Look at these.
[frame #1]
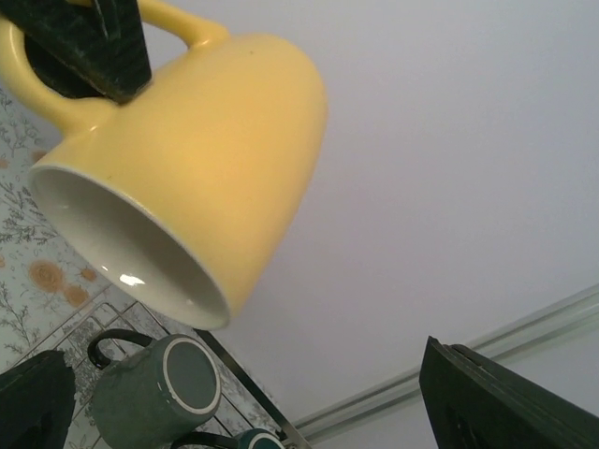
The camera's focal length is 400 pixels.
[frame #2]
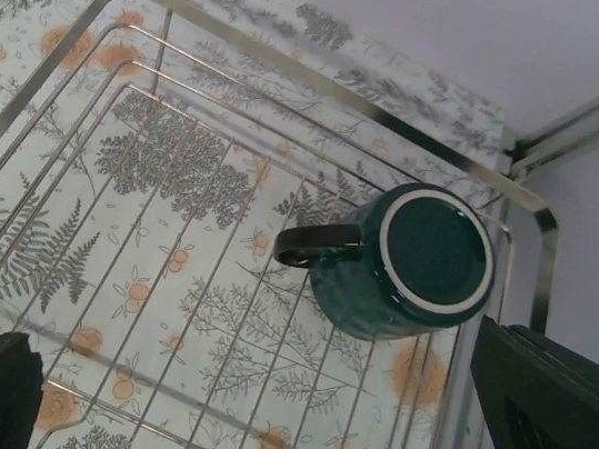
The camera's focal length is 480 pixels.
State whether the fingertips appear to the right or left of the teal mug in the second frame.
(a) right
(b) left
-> b
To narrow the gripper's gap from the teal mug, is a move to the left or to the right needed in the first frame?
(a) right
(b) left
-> b
